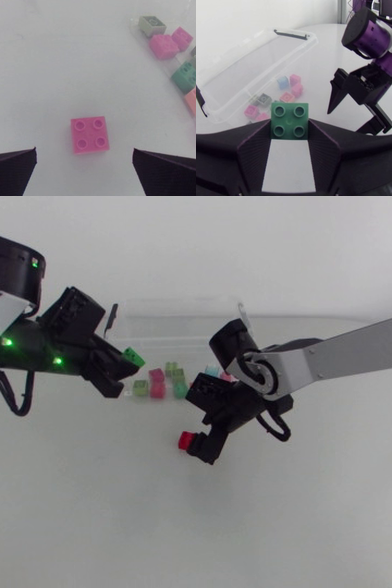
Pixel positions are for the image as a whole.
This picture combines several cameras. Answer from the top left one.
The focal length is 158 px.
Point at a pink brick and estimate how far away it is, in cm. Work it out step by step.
Position in the image: (89, 134)
Opposite edges: (72, 137), (107, 132)
Apparent size = sqrt((107 - 72)^2 + (137 - 132)^2) = 35 px
Physical size ≈ 3.1 cm
Depth = focal length * physical size / apparent size = 158 * 3.1 / 35 = 14.0 cm
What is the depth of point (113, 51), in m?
0.197
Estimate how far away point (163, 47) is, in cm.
18.8
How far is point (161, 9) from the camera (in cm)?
25.6
